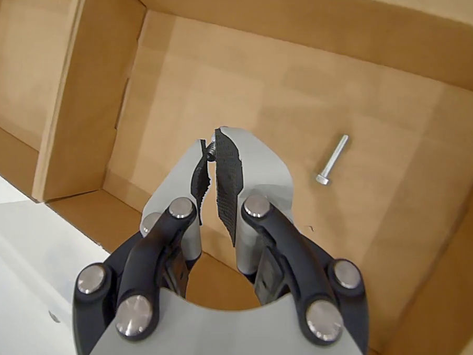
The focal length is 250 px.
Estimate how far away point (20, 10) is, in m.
0.34
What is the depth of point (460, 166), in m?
0.16
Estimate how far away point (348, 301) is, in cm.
6.4
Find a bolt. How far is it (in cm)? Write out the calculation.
Location: (331, 160)
Edge pixels: (320, 183), (344, 134)
Size in the image = sqrt((344 - 320)^2 + (183 - 134)^2) = 55 px
True size ≈ 4.0 cm
Depth = focal length * true size / size in the image = 250 * 4.0 / 55 = 18.2 cm
